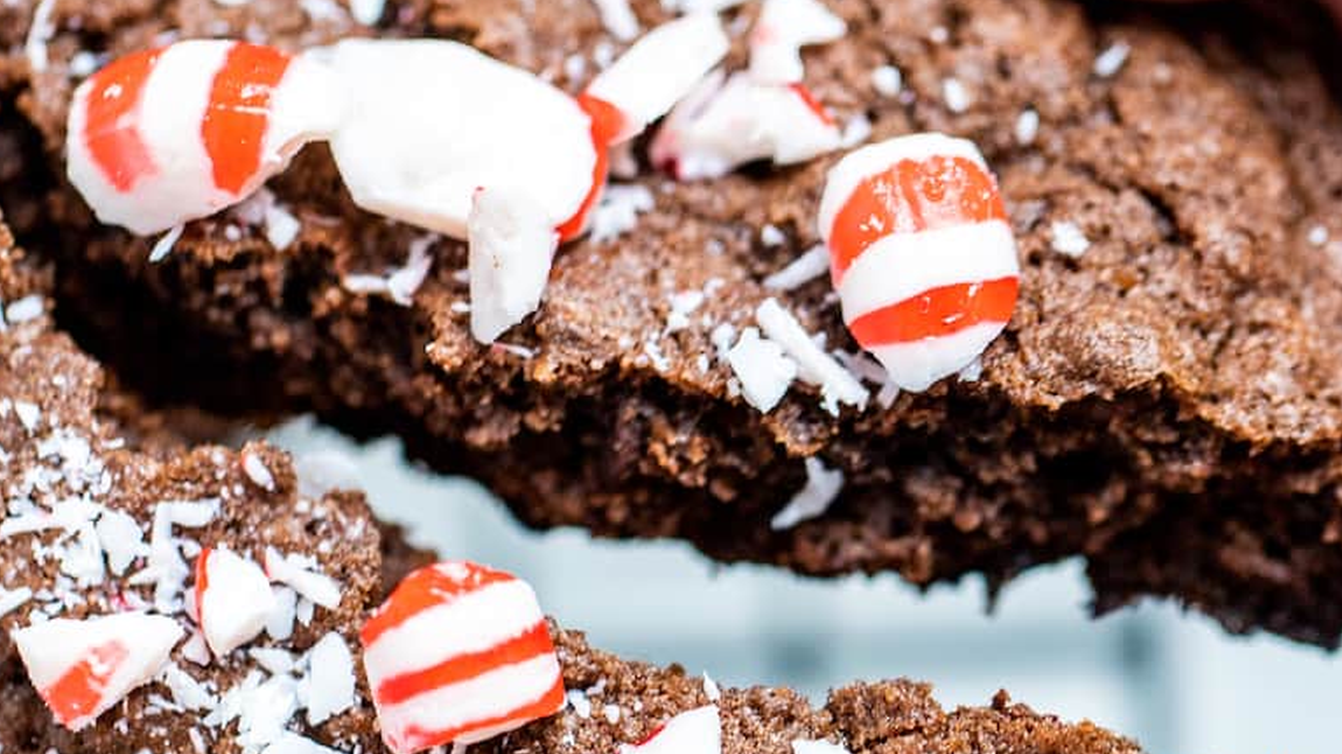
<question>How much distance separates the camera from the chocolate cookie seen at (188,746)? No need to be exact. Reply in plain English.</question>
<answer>Around 0.19 m.</answer>
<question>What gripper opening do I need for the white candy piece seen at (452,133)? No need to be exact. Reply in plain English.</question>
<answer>I'd estimate 0.01 m.</answer>
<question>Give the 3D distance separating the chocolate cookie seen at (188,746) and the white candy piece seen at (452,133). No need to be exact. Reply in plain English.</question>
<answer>approx 0.03 m</answer>
